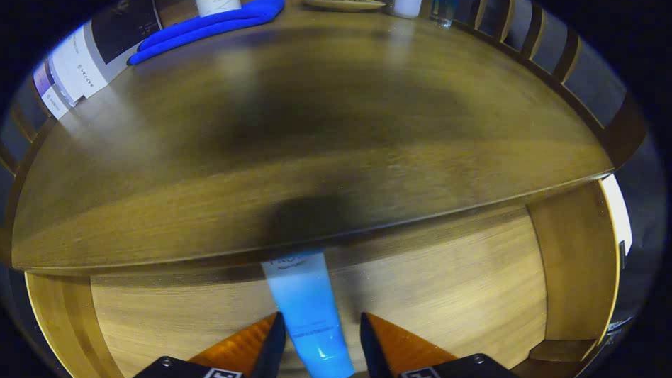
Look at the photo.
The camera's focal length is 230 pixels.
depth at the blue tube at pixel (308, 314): 11.4 centimeters
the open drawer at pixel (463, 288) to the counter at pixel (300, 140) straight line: 19.3 centimeters
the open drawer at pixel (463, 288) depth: 14.9 centimeters
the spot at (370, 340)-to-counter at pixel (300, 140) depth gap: 8.4 centimeters
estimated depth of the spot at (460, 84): 22.6 centimeters
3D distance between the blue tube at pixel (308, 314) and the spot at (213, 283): 8.2 centimeters
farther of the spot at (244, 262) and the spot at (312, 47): The spot at (312, 47)
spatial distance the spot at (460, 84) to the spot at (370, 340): 30.6 centimeters
